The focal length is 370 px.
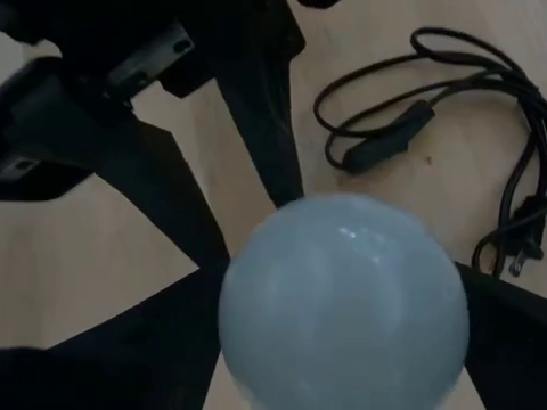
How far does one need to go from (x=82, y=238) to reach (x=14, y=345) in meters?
0.083

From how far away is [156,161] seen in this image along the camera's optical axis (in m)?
0.119

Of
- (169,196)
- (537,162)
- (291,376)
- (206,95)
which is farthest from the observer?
(206,95)

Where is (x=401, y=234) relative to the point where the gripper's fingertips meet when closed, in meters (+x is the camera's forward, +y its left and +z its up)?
(-0.034, -0.009, 0.013)

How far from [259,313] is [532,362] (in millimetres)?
52

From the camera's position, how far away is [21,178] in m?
0.142

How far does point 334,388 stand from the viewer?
6.5 cm

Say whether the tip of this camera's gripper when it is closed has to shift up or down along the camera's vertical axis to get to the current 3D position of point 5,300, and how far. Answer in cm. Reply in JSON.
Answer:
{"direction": "down", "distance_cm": 4.8}

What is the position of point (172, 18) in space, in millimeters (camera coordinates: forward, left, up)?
(116, 31, 58)

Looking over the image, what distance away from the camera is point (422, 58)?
0.254m

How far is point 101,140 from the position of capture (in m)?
0.108

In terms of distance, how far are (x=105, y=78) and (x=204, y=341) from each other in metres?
0.093

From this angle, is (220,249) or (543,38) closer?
(220,249)

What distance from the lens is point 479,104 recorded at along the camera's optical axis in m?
0.239

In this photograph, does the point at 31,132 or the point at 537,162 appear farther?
the point at 537,162

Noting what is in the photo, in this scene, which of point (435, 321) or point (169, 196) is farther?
point (169, 196)

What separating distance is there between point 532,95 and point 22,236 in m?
0.365

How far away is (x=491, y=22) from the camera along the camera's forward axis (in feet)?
0.822

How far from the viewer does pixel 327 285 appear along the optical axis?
0.223 feet

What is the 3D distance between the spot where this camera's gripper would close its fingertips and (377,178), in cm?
14.6

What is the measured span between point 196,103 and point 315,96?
0.292 feet

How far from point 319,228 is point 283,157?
0.037 metres

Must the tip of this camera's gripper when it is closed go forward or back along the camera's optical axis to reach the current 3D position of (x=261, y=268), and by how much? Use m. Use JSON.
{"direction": "back", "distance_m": 0.034}

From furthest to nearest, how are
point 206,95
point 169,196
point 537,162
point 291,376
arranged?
point 206,95, point 537,162, point 169,196, point 291,376

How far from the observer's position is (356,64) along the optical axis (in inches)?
10.36

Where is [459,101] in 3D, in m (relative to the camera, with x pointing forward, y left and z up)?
(0.242, -0.127, 0.070)

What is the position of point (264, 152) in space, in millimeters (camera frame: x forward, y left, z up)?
(103, 2, 15)
